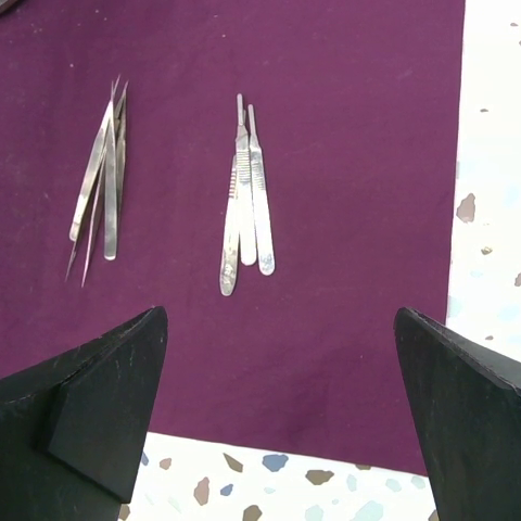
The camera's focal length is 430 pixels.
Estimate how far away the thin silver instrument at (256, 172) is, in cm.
31.2
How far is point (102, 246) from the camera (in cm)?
32.8
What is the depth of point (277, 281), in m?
0.30
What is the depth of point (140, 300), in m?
0.32
